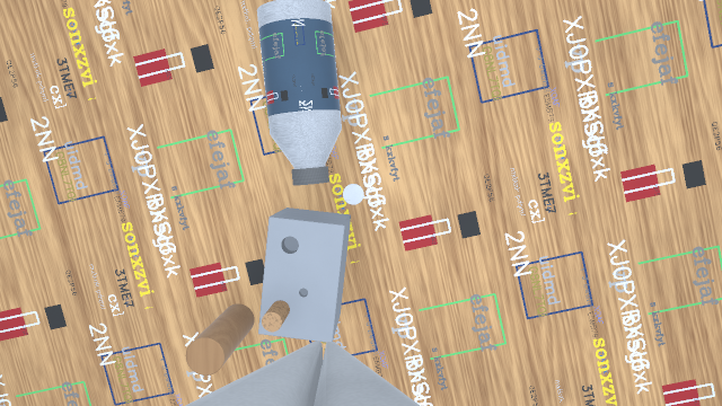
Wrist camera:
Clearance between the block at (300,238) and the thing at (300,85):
2.3 centimeters
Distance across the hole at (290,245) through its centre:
1.3 centimeters
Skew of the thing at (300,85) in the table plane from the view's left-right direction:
85 deg
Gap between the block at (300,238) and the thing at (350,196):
0.9 centimeters
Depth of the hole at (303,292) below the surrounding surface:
0.5 centimeters
